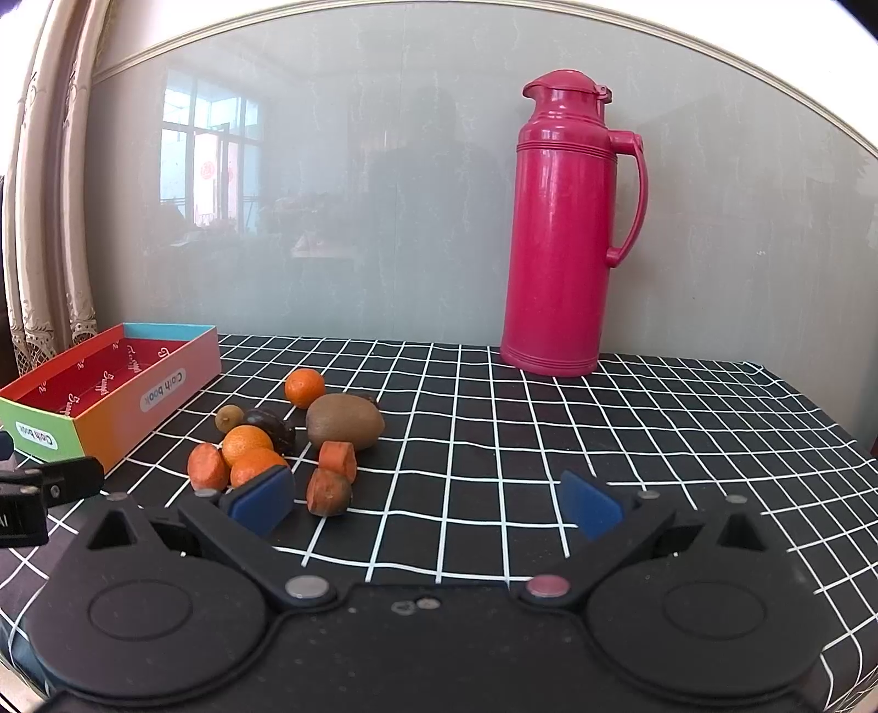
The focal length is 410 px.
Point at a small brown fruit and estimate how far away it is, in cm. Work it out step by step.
Pixel: (327, 496)
Edges: (307, 489), (350, 499)
Span in the image = sqrt((350 - 307)^2 + (499 - 489)^2) = 44 px
True span ≈ 2.8 cm
Depth = focal length * true span / span in the image = 410 * 2.8 / 44 = 26.1 cm
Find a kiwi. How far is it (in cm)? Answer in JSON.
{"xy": [230, 412], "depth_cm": 32.7}
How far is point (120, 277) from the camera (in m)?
0.616
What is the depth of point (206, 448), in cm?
26.5
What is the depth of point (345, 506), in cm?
24.7
